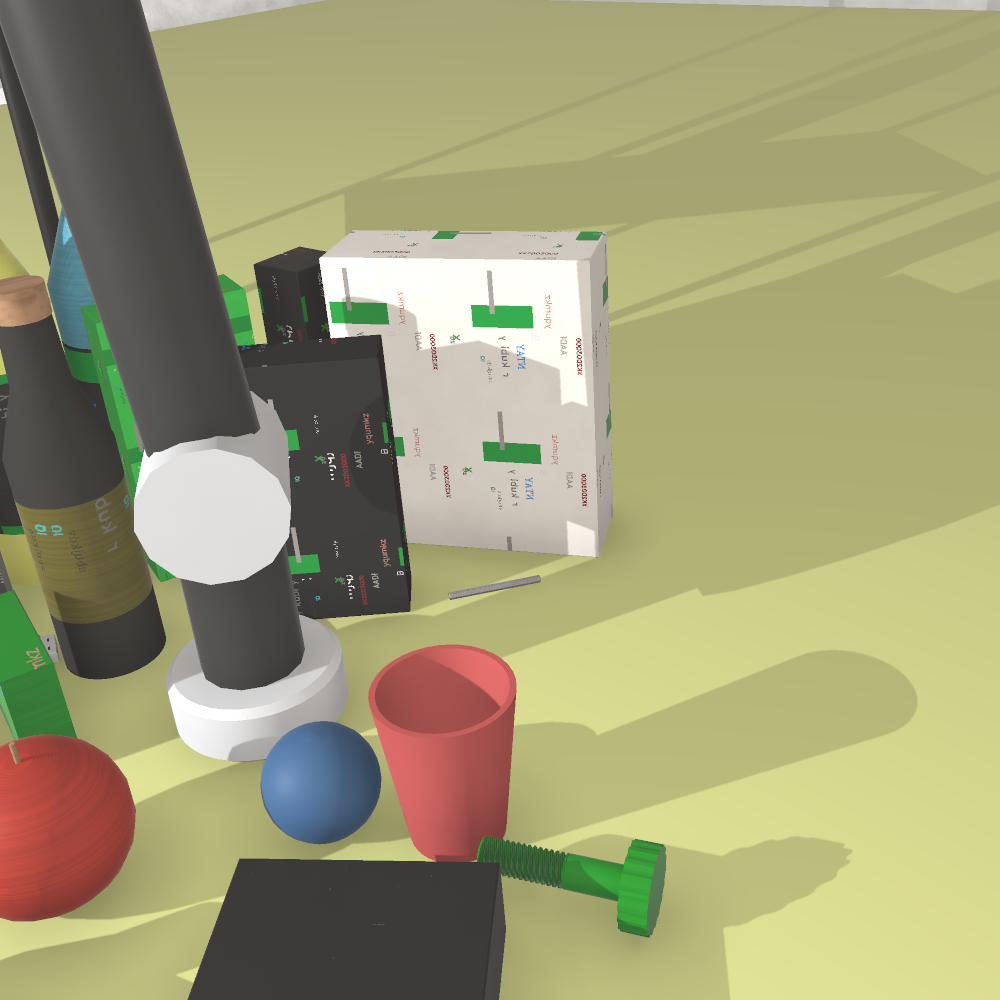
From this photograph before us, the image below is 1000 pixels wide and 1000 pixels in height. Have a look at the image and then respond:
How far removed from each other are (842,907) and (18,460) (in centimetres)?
46.4

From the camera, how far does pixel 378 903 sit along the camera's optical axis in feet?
1.546

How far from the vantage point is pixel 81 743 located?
1.747 feet

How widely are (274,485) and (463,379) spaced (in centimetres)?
20.9

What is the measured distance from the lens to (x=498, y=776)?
523 millimetres

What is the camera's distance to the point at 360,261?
2.306 feet

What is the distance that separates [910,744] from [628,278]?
751mm

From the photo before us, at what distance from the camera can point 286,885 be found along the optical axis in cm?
48.3

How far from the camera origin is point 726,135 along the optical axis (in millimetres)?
1799

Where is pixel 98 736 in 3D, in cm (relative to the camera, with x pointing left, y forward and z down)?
(22.0, 64.0, 13.0)

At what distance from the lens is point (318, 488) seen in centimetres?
68.0

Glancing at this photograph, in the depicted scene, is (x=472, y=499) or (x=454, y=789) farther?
(x=472, y=499)

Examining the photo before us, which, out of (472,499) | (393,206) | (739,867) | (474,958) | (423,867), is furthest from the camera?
(393,206)

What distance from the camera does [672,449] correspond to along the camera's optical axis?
89.3cm

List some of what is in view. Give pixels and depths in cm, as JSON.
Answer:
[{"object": "bolt", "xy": [591, 876], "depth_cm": 49.8}]

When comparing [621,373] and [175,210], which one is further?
[621,373]

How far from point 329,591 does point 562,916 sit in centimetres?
27.3

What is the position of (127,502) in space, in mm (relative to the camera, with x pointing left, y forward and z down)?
(211, 662, 1)
